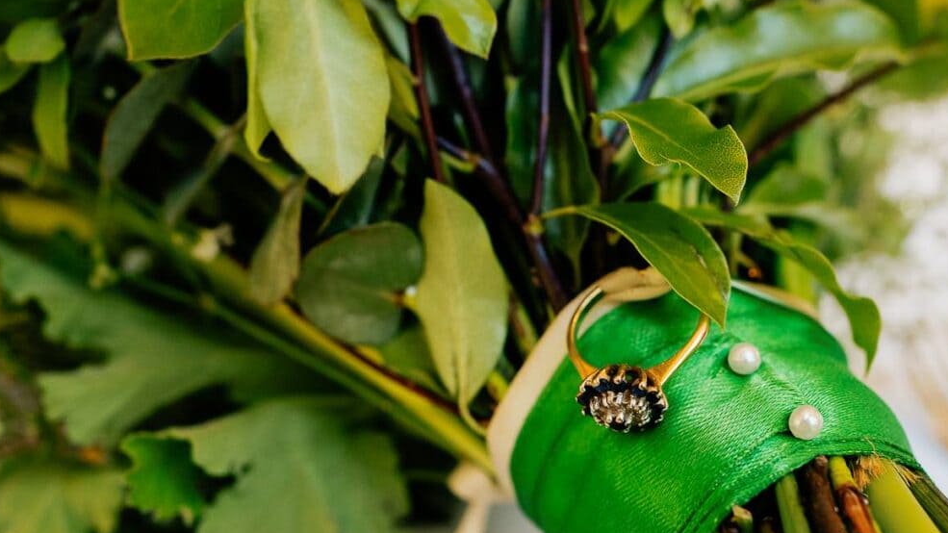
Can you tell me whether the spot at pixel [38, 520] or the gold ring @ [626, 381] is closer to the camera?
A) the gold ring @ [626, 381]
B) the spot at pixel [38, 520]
A

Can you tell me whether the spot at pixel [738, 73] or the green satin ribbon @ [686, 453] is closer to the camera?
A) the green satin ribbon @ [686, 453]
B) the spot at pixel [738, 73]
A

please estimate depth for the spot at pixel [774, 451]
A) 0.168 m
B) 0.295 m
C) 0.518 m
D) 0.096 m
A

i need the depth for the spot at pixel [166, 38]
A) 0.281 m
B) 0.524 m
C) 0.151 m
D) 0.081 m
C

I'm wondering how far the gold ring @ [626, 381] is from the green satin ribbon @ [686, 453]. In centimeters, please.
1.3 cm

